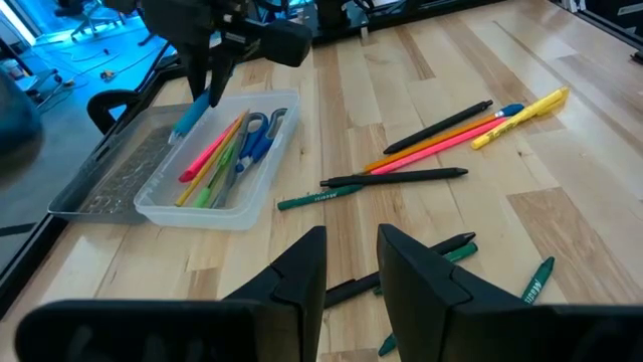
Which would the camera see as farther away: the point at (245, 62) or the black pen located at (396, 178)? The point at (245, 62).
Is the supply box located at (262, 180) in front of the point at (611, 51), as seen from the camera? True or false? True.
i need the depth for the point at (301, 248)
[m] 0.085 meters.
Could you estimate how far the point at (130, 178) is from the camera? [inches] 16.8 inches.
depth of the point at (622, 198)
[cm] 26.0 centimeters.
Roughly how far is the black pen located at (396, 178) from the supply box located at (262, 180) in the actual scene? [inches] 5.3 inches.
